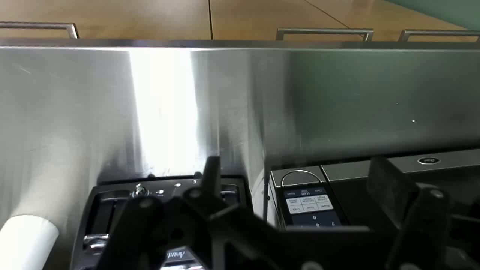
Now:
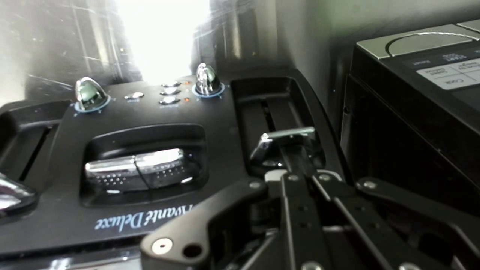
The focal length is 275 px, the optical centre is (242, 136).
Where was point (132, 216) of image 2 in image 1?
hidden
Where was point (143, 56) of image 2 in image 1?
[164, 166]
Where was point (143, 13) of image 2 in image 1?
[168, 151]
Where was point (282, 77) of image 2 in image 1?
[232, 185]
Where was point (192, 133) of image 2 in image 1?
hidden
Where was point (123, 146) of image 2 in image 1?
hidden
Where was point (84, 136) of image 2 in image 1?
hidden
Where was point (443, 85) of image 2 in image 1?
[291, 211]
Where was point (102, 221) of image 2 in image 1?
hidden
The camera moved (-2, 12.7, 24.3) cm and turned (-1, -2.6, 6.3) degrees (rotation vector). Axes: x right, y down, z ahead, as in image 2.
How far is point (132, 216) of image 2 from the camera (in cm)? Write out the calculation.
Match in image 1: hidden, so can't triangulate
Depth ≈ 15.7 cm
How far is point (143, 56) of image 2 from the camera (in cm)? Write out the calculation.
Match in image 1: (164, 166)
Lens distortion: small
Corrected for the turn = (164, 166) rotated by (1, 2.6, -6.3) degrees = (181, 168)
Disparity in y = 168 - 56 = 112 px
Pixels from centre = 168 - 136 = 32 px
Depth = (focal length * move down - pixels from centre * move ahead) / disparity = (275 * 12.7 - 32 * 24.3) / 112 = (3492.5 - 777.6) / 112 = 2714.9 / 112 = 24.2 cm
